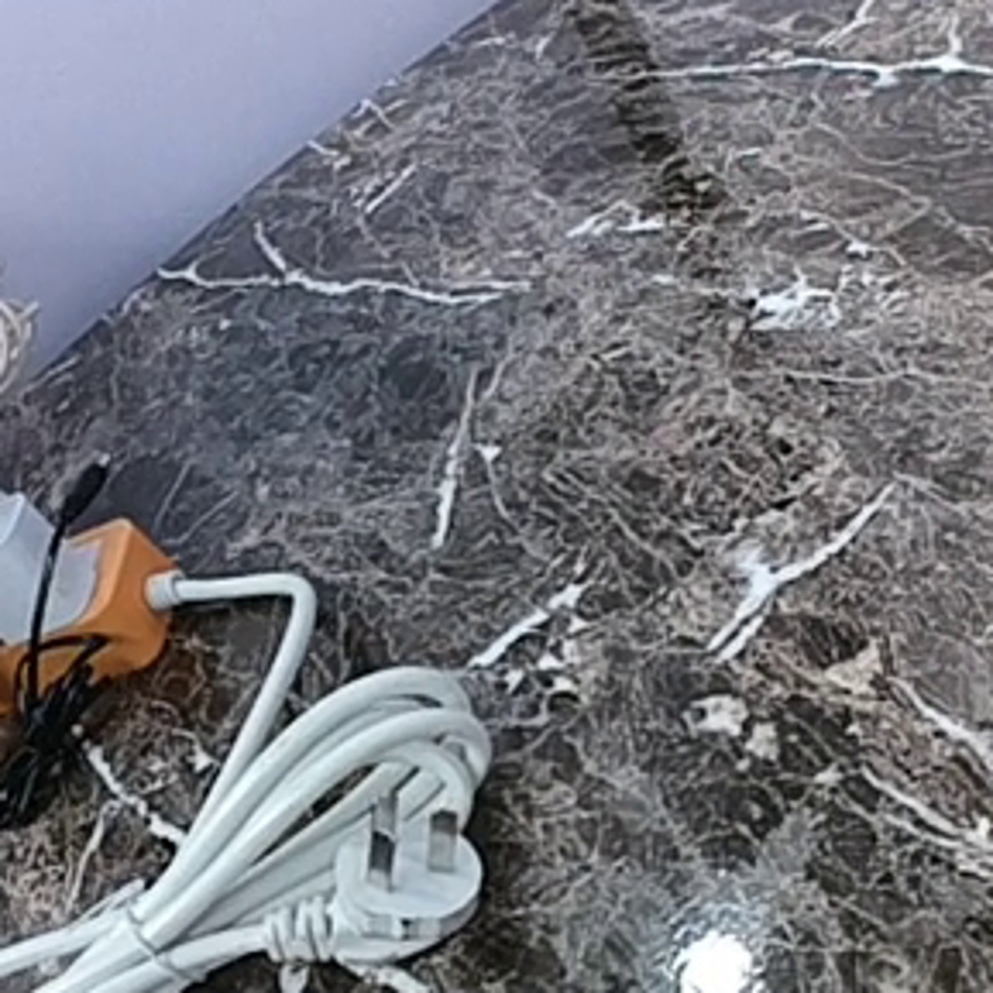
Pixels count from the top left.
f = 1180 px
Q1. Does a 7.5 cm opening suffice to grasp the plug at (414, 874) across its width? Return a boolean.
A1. True

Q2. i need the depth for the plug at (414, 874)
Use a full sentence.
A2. The plug at (414, 874) sits 28.0 cm from the camera.

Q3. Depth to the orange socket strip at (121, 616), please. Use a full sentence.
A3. The depth of the orange socket strip at (121, 616) is 39.5 cm.

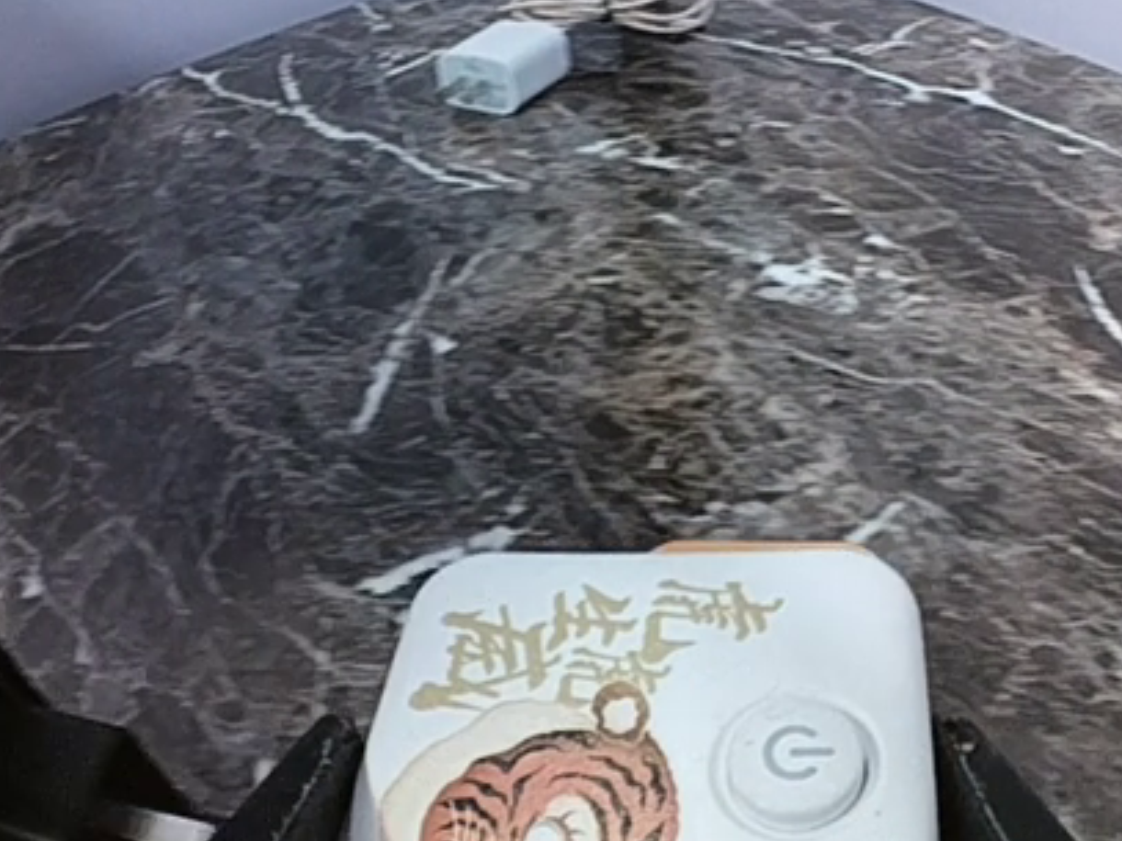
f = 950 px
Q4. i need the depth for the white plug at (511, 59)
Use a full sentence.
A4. The white plug at (511, 59) sits 39.4 cm from the camera.

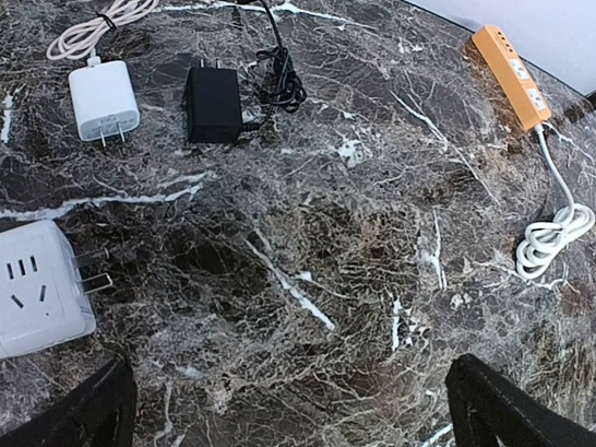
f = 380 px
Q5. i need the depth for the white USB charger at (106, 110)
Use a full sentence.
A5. The white USB charger at (106, 110) sits 21.1 cm from the camera.

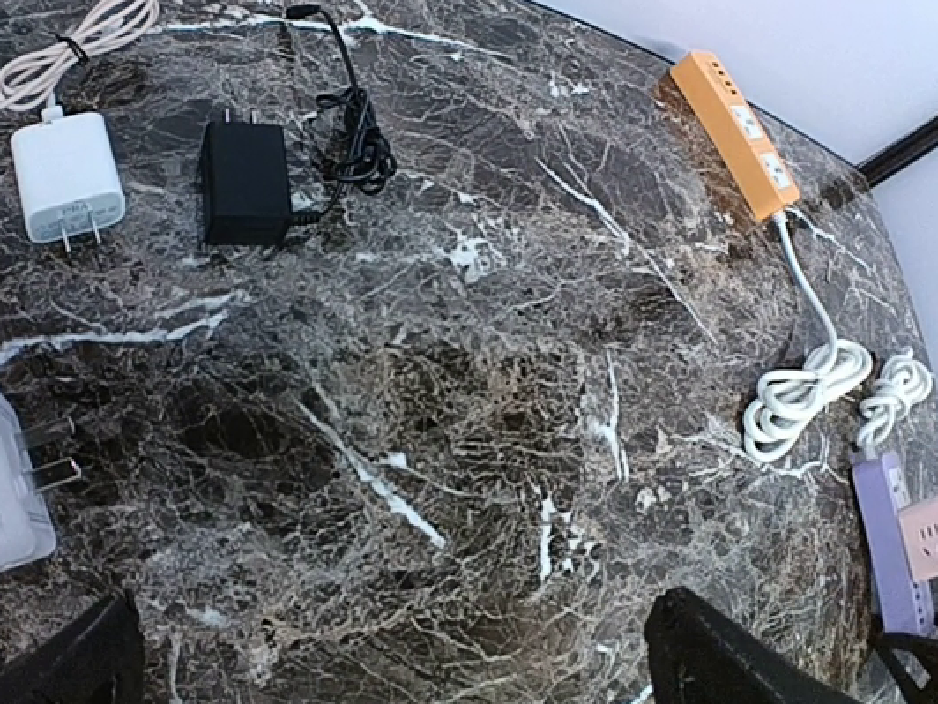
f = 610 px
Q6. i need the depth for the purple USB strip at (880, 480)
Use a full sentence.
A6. The purple USB strip at (880, 480) sits 36.4 cm from the camera.

